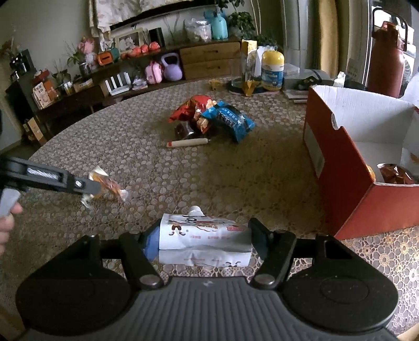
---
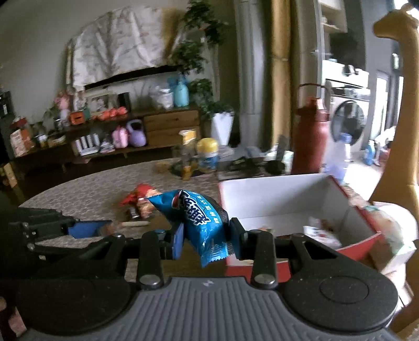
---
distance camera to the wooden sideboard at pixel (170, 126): 169.1 centimetres.
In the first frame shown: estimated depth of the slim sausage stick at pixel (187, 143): 35.6 centimetres.
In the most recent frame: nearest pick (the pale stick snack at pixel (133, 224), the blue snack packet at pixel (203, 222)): The blue snack packet.
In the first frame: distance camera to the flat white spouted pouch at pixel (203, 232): 12.0 centimetres.
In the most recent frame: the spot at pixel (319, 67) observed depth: 112.9 centimetres.
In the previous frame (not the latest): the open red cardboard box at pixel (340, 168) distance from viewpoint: 18.0 centimetres.
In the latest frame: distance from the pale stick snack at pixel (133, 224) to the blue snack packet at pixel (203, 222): 38.4 centimetres.
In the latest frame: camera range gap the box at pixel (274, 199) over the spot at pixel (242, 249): 33.9 centimetres.
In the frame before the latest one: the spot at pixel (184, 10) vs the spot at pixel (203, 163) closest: The spot at pixel (203, 163).
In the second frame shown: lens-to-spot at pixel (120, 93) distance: 178.0 centimetres.
